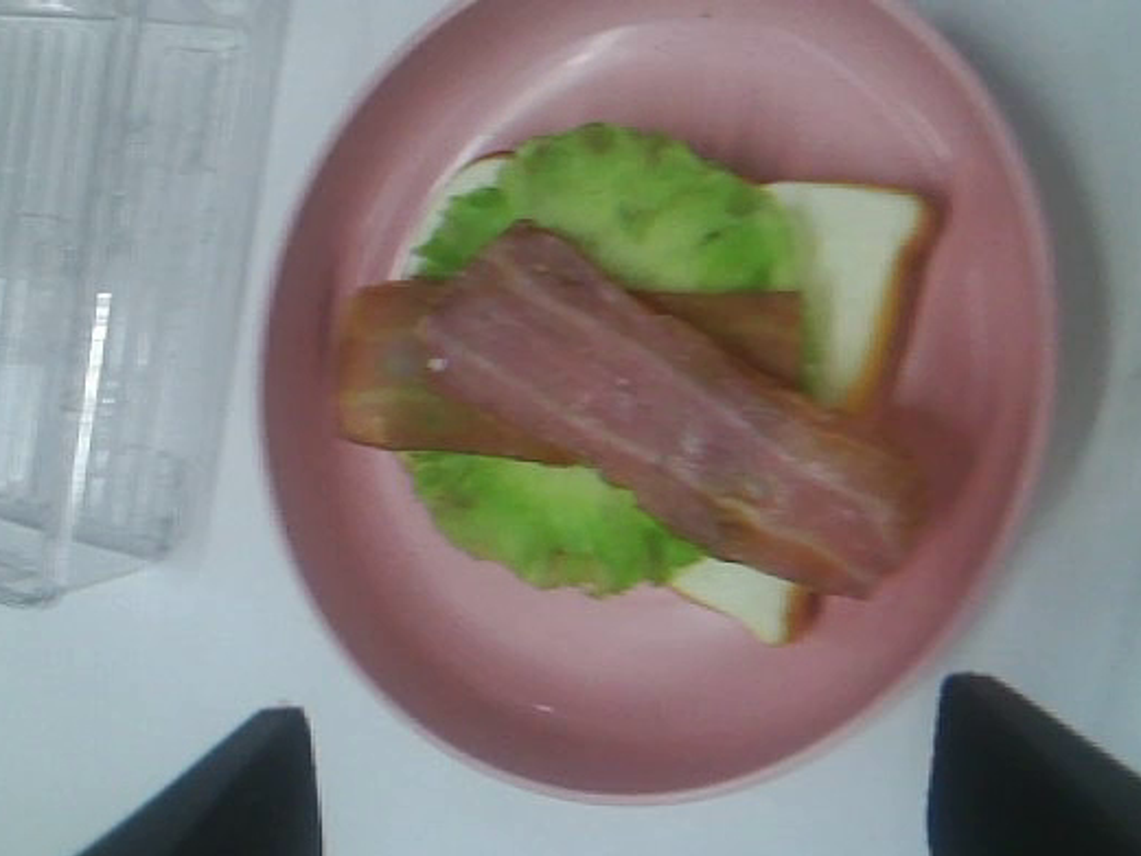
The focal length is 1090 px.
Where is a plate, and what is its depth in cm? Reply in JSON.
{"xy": [559, 723], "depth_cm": 29.1}
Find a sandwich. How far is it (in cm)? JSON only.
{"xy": [647, 392], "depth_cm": 25.5}
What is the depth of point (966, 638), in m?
0.265
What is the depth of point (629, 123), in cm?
28.5
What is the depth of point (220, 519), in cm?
35.2
